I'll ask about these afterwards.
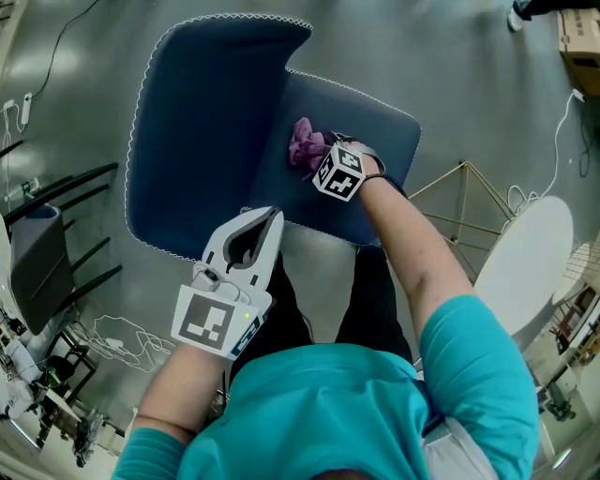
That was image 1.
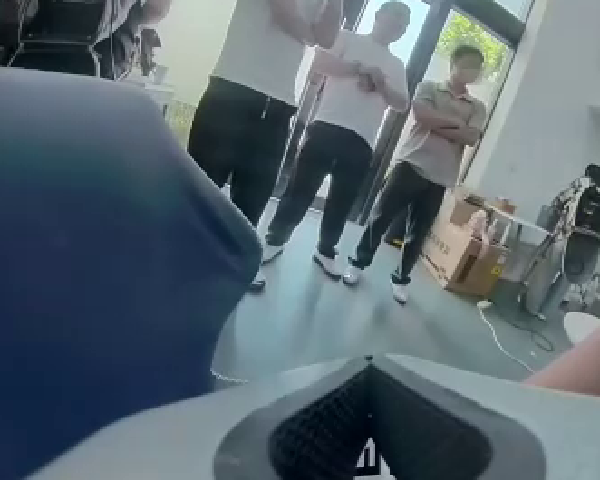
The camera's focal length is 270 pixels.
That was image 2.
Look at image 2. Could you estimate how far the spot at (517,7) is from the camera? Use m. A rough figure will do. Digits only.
1.8
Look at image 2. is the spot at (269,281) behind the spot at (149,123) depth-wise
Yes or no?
Yes
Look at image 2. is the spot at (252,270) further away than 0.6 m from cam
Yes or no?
No
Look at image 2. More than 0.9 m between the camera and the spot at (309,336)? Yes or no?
Yes
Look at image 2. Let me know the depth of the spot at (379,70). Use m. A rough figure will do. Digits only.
1.2
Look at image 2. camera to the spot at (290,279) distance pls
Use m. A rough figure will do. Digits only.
1.6
